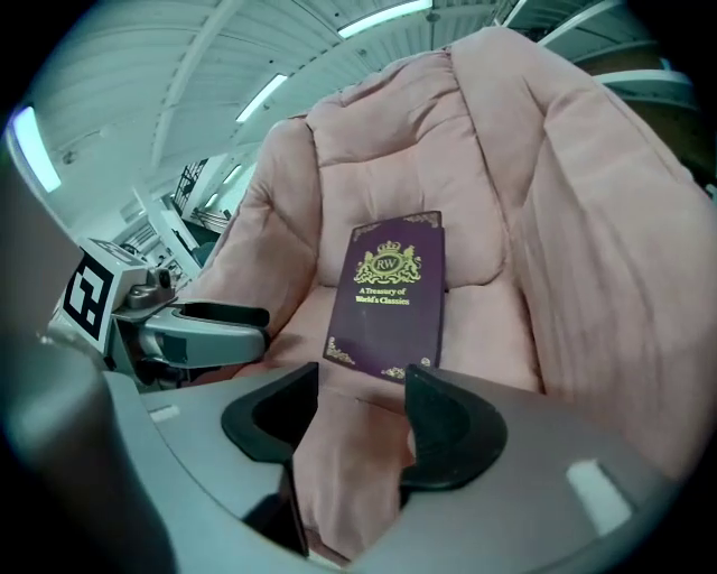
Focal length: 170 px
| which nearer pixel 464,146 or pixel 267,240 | Pixel 464,146. |
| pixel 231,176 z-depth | 406.4 cm. |
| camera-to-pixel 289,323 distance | 29.4 cm. |
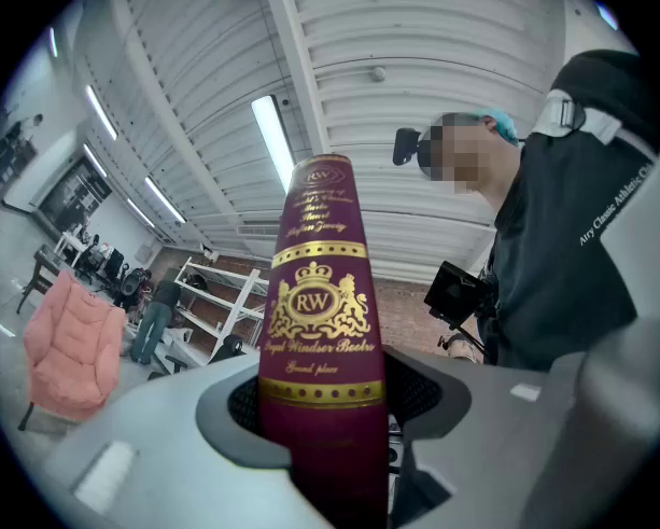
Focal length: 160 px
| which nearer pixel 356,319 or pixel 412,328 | Pixel 356,319. |
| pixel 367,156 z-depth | 140.0 cm. |
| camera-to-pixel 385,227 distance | 202.8 cm. |
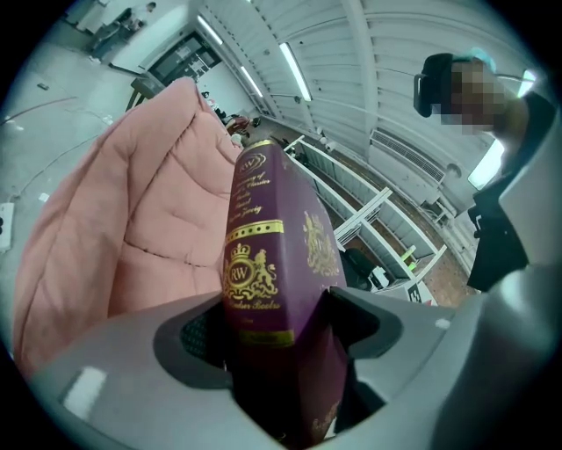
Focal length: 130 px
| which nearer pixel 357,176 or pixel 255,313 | Pixel 255,313. |
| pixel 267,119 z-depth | 475.6 cm. |
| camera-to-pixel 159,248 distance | 32.3 cm. |
